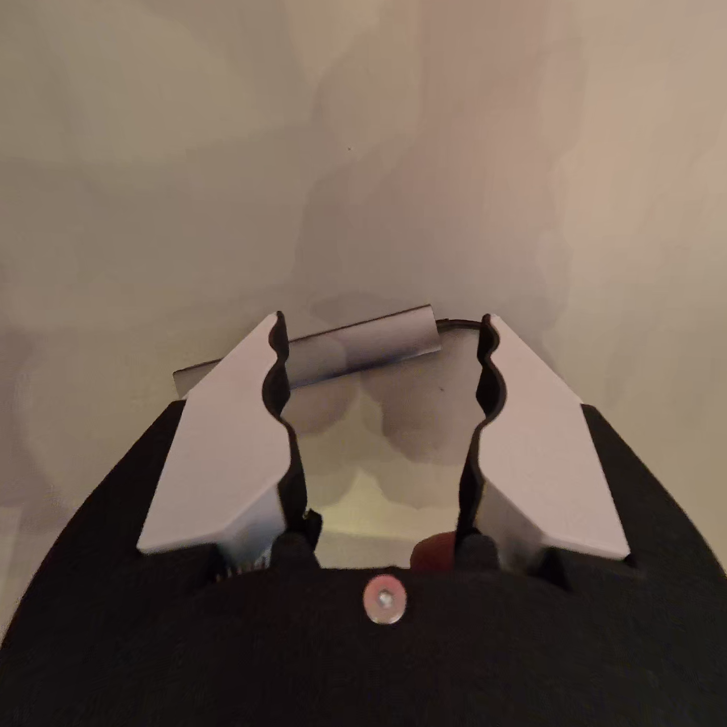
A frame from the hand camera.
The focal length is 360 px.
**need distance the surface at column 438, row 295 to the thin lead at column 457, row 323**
around 0.016m

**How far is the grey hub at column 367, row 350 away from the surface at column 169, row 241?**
around 0.103m

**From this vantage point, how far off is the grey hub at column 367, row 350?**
around 0.165m

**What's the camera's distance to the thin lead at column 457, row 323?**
around 0.160m

